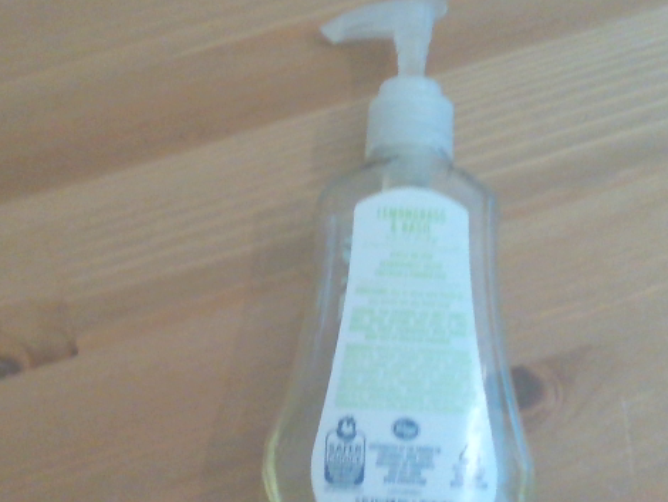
Range to the point at (637, 258)?
28.6 cm
Determine whether the point at (481, 454) is positioned at a distance of less than 10 cm from the camera.
No
ok so the point at (293, 414) and the point at (40, 77), which one is further away from the camera in this shot
The point at (40, 77)
Depth to the point at (233, 59), please.
30.3 cm
